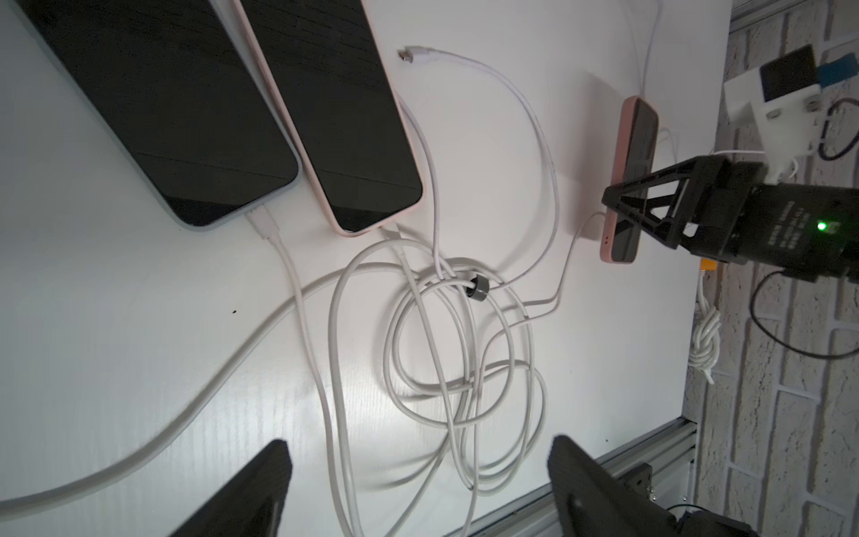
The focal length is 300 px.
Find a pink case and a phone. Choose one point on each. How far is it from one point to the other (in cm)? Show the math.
Pink case: at (248, 32), depth ≈ 16.6 cm
Phone: at (153, 62), depth ≈ 14.8 cm
Difference in the image plane ≈ 4.6 cm
Depth difference = 16.6 - 14.8 = 1.8 cm
Total distance = √(difference in the image plane² + depth difference²) = √(4.6² + 1.8²) = 4.9 cm
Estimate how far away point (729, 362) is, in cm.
56.1
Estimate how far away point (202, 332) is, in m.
0.175
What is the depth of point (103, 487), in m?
0.158
